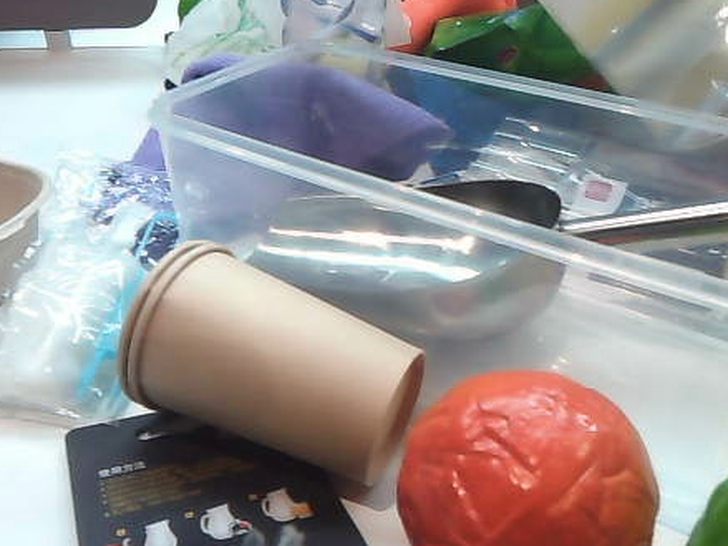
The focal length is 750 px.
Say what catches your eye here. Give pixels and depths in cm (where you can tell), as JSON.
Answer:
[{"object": "metal ice scoop", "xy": [408, 261], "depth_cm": 28.2}, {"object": "transparent plastic box", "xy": [499, 120]}]

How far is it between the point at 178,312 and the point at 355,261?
2.79 inches

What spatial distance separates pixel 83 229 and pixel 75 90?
322 millimetres

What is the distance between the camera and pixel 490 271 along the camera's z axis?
0.263 metres

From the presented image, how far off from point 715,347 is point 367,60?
26.2 centimetres

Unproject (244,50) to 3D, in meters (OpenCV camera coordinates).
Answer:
(-0.086, -0.159, 0.538)

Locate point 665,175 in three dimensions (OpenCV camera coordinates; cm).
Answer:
(15.5, -5.0, 39.1)

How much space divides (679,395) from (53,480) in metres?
0.227

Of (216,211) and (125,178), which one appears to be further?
(125,178)

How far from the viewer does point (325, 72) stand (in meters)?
0.418

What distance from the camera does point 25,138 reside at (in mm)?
554

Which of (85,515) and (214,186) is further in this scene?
(214,186)

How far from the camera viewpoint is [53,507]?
0.903 ft

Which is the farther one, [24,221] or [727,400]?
[24,221]

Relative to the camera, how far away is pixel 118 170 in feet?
1.343

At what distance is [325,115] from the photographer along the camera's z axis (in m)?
0.426

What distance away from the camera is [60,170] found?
1.311 ft

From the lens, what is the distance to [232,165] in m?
0.310
